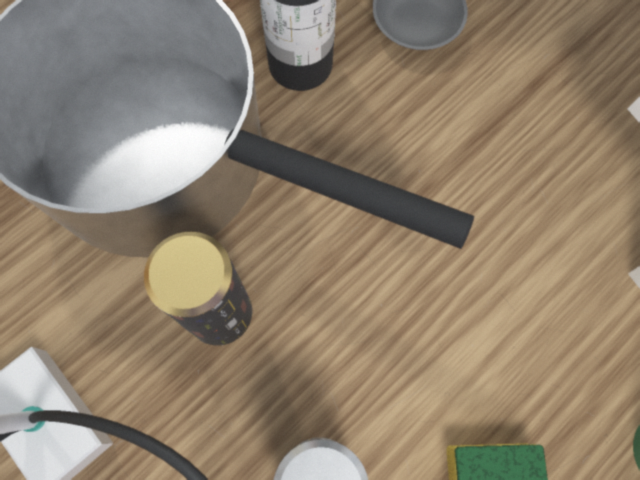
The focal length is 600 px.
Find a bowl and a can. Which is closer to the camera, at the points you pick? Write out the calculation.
Bowl: pixel (420, 21), depth: about 56.9 cm
Can: pixel (198, 287), depth: about 35.7 cm
Depths: 35.7 < 56.9
Closer to the camera: can
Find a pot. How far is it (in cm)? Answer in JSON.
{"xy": [156, 126], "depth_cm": 53.4}
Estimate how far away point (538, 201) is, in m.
0.519
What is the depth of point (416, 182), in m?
0.524
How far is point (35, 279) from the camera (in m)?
0.495
